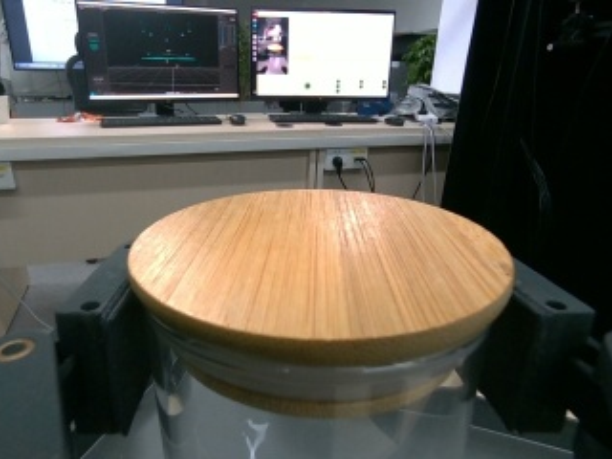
How much further from the camera does the surface at (301, 203) appear to be than the surface at (383, 262)?
a) 6.5 centimetres
b) 18.3 centimetres
c) 10.9 centimetres
d) 3.9 centimetres
Answer: d)
How much further from the camera does the surface at (199, 148) appear to be than the lid at (320, 268)?
a) 122.5 centimetres
b) 43.2 centimetres
c) 86.6 centimetres
d) 61.2 centimetres
Answer: a)
How much further from the camera does the surface at (511, 396) appear to be than the jar at (314, 410)?
a) 1.1 centimetres
b) 2.1 centimetres
Answer: b)
How much further from the camera does the surface at (423, 109) appear to be than the surface at (526, 245)?
a) 68.0 centimetres
b) 28.6 centimetres
c) 44.1 centimetres
Answer: c)
Tell me how far into the scene the surface at (480, 184) sits, measured from the camera.
a) 134.7 centimetres
b) 191.9 centimetres
Answer: a)
Tell me how far it is between the lid at (320, 268) and the jar at (314, 410).
Answer: 2.4 centimetres
